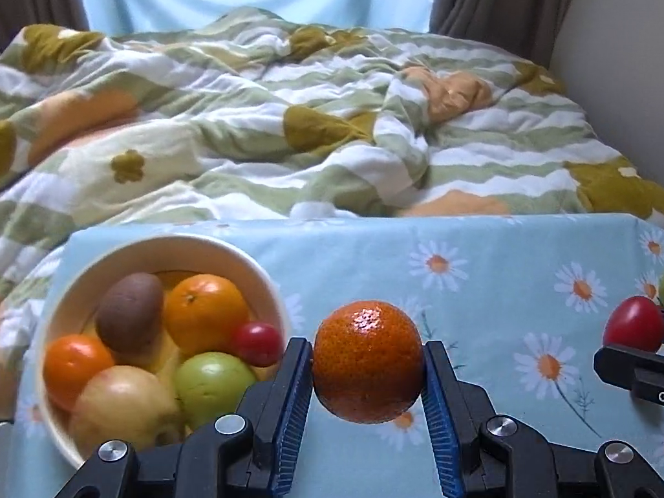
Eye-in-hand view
> Which way along the image's horizontal axis does the cream bowl at column 267, row 287 need to go to meet the orange at column 368, row 363? Reply with left or right.
right
> If the gripper fingers can only open to 0.049 m, is the orange at column 368, row 363 too wide to fit between them?
No
> From the camera's point of view, does the orange at column 368, row 363 need to move closer or farther to get to the cream bowl at column 267, row 287?
farther
